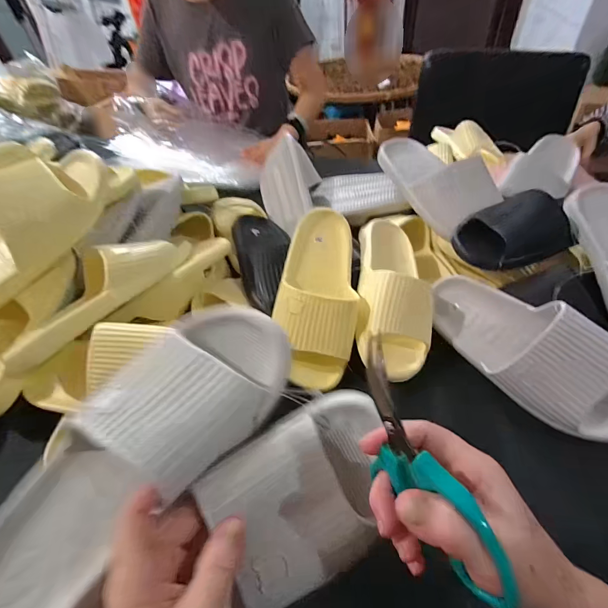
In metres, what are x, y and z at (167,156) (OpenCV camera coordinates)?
(-0.342, -0.370, 0.921)

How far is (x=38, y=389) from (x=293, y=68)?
41.71 inches

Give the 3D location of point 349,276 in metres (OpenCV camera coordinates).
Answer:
(0.063, -0.035, 0.457)

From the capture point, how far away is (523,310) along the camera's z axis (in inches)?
15.77

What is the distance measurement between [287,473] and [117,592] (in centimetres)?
10.8

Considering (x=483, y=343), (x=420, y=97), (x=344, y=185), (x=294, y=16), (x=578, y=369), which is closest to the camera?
(x=578, y=369)

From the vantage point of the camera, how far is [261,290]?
472 millimetres

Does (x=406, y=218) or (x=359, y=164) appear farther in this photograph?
(x=359, y=164)

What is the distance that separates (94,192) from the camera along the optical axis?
43.6 cm

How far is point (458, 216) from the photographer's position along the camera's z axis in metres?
0.535

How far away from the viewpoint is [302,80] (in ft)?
3.542

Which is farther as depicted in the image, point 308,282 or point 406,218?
point 406,218

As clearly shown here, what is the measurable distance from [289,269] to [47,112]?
954 mm

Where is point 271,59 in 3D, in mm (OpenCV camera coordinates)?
(-89, -695, 1046)

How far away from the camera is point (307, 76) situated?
1.076 meters

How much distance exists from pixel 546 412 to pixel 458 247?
24.1 centimetres

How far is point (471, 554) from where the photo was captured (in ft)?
0.477

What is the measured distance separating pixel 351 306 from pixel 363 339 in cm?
4.2

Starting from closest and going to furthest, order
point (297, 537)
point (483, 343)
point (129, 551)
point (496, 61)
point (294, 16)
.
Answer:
point (129, 551) → point (297, 537) → point (483, 343) → point (294, 16) → point (496, 61)

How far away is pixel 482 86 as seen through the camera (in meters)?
1.234

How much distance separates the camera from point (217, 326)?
0.292 meters

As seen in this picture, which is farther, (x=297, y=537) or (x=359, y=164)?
(x=359, y=164)

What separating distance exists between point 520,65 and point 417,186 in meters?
1.008
